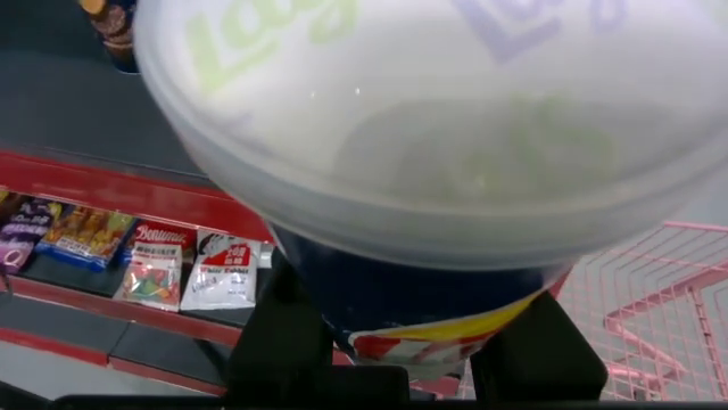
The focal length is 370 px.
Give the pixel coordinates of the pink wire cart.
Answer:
(660, 308)

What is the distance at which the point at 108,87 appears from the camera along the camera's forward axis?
0.389 metres

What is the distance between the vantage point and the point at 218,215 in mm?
304

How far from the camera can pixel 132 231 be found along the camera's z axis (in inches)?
29.14

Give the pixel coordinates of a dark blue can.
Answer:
(431, 137)

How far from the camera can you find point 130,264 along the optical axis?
69.6 cm

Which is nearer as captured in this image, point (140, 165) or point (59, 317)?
point (140, 165)

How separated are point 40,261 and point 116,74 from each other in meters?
0.541

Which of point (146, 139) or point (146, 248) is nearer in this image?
point (146, 139)

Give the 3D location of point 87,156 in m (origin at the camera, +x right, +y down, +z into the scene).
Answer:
(-0.240, -0.041, 0.322)

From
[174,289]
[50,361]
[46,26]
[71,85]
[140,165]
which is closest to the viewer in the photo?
[140,165]

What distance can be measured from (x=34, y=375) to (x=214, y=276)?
2.660ft

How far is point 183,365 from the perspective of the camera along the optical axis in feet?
3.226

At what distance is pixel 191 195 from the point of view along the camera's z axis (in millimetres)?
299

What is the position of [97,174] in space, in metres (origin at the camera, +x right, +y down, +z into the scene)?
(-0.223, -0.024, 0.311)

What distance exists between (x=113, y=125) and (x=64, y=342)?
1.005 m

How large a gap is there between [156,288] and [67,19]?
440 mm

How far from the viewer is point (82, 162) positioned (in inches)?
12.50

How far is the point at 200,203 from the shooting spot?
301mm
